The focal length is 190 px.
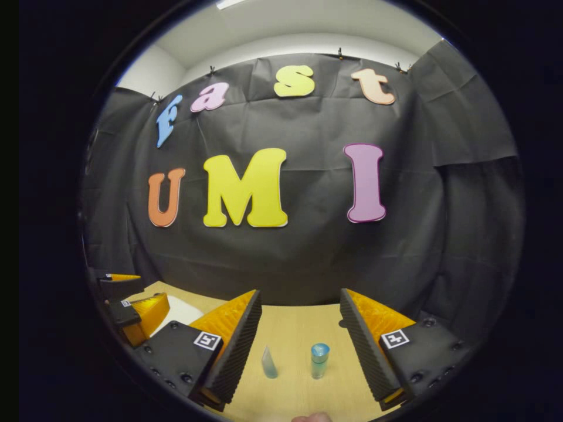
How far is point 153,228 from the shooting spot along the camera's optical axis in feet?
2.824

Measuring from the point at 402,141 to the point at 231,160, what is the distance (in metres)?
0.710

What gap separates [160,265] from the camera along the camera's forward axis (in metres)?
0.872

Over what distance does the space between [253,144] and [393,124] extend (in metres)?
0.588

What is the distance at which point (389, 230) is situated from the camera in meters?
0.653

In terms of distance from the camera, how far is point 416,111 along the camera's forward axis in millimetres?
638

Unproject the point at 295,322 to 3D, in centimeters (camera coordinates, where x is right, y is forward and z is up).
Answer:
(4.3, 59.3, -46.1)

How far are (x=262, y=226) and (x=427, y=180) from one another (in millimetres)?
721

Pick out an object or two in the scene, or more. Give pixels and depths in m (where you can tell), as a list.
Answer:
- pale blue tube [269, 364]
- blue-capped bottle [319, 359]: 0.269 m
- suitcase [177, 312]: 0.638 m

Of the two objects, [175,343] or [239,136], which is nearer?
[175,343]

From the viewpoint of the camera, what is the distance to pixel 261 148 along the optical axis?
718mm

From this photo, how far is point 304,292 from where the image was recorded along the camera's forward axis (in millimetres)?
712

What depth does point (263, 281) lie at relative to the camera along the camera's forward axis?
735 millimetres

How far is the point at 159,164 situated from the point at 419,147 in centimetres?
124.4

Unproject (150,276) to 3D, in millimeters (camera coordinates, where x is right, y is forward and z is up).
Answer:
(-819, 906, -425)

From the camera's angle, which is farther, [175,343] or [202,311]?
[202,311]

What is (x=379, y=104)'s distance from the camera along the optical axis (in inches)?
25.25
